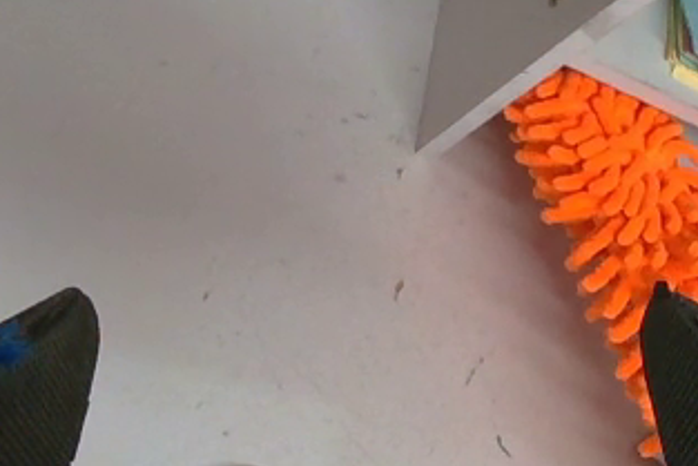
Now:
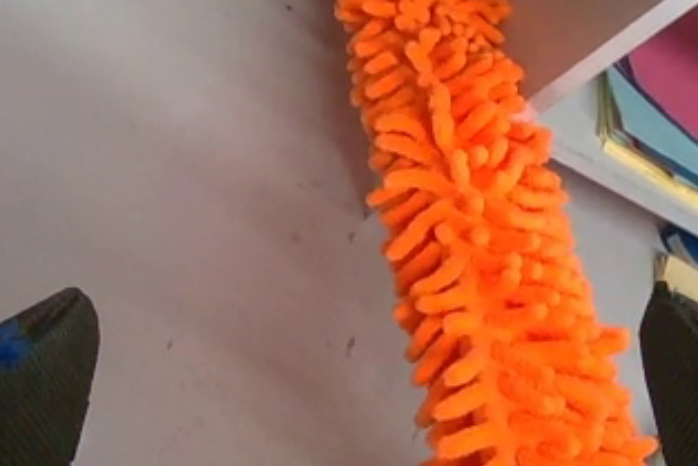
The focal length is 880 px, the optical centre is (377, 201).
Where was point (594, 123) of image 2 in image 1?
[662, 45]
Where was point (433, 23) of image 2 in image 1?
moved
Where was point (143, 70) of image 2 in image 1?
[172, 2]
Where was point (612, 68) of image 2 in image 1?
out of view
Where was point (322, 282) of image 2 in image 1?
[368, 222]
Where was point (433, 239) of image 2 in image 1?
moved
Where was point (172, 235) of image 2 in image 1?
[207, 179]
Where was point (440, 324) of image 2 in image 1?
moved
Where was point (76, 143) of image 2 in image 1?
[103, 86]
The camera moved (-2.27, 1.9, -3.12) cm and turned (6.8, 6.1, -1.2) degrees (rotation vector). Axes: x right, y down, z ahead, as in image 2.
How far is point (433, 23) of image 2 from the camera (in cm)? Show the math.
Same point in image 1: it moved, so can't triangulate
Estimated depth ≈ 39.6 cm
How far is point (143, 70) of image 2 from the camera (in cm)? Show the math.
Same point in image 1: (172, 2)
Lens distortion: small
Without the rotation = (172, 2) rotated by (-6.8, -6.1, 1.2) degrees = (79, 100)
Shift in x = 79 - 143 = -64 px
Pixels from centre = 79 - 377 = -298 px
Depth = (focal length × move right - pixels from centre × move ahead) / shift = (880 × (-2.27) - (-298) × (-3.12)) / (-64) = (-1997.6 - 929.76) / (-64) = -2927.36 / (-64) = 45.7 cm
